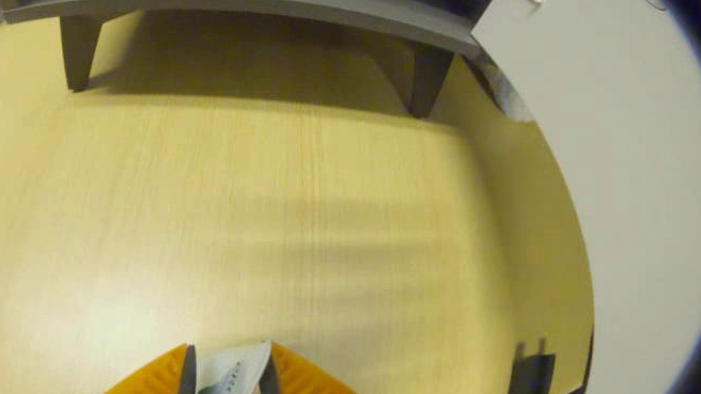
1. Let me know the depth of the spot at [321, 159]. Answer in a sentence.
The depth at the spot at [321, 159] is 0.276 m.
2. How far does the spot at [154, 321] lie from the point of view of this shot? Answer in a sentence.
The distance from the camera to the spot at [154, 321] comes out to 0.180 m.
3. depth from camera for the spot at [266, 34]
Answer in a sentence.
Judging by eye, the spot at [266, 34] is 0.339 m from the camera.
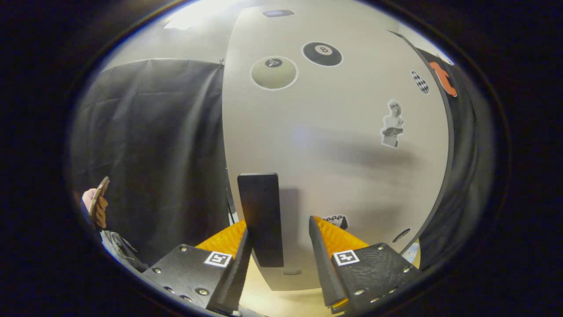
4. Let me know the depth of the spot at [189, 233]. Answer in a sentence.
The depth at the spot at [189, 233] is 0.507 m.
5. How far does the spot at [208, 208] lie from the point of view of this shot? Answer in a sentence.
The distance from the camera to the spot at [208, 208] comes out to 0.690 m.
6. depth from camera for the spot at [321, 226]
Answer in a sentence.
Judging by eye, the spot at [321, 226] is 0.114 m from the camera.
